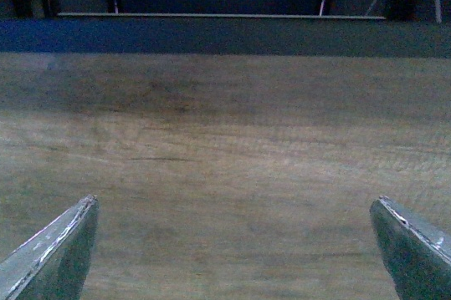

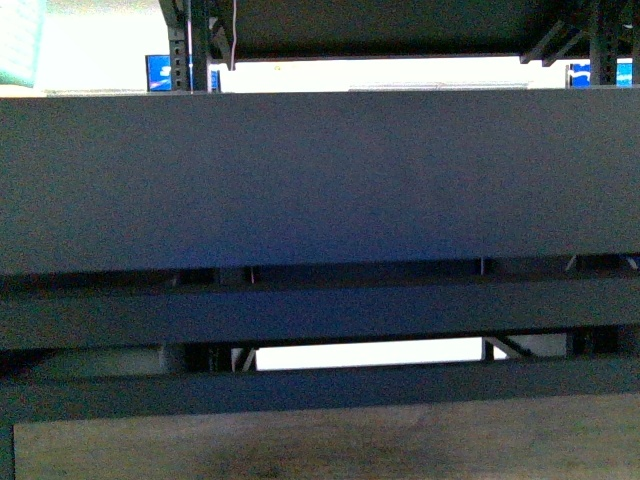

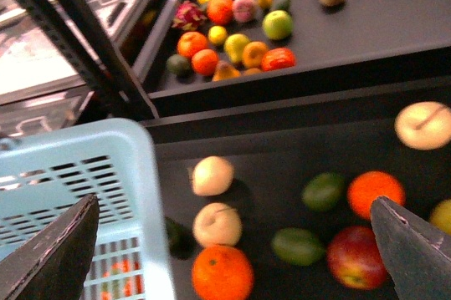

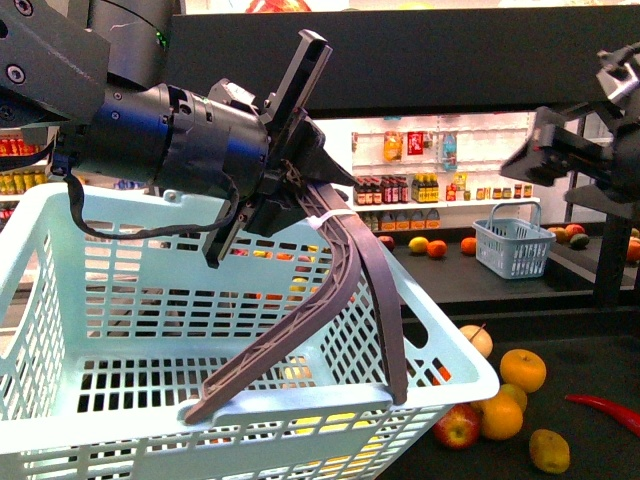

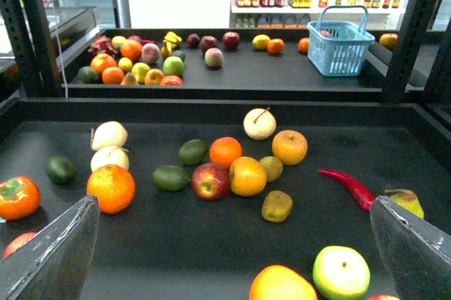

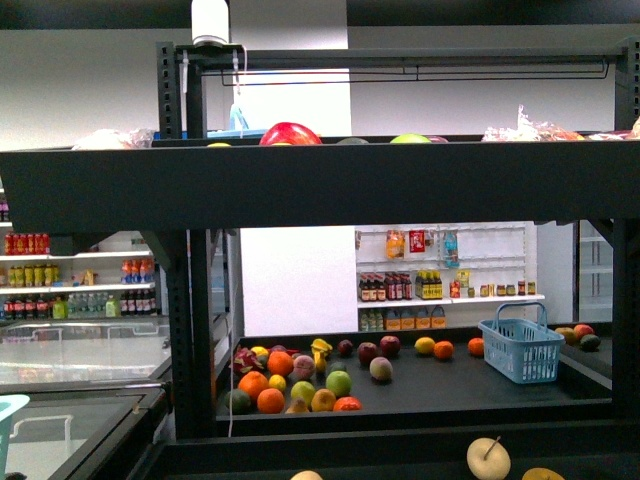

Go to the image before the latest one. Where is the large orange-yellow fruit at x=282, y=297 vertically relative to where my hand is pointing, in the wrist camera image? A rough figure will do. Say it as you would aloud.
down by thirty-four centimetres
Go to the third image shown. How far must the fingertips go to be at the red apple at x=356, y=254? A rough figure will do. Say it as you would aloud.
forty-three centimetres
